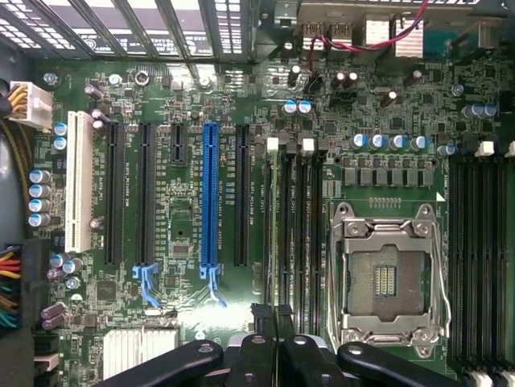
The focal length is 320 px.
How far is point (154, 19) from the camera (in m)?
0.163
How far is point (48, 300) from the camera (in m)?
0.203
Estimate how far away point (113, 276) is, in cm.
20.6
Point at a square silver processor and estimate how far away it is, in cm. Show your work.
Position in the image: (387, 297)
Endpoints: (388, 345), (390, 218)
Size in pixels = √((390 - 388)² + (345 - 218)²) = 127 px
Actual size ≈ 8.4 cm
Distance = focal length · actual size / size in pixels = 320 · 8.4 / 127 = 21.2 cm
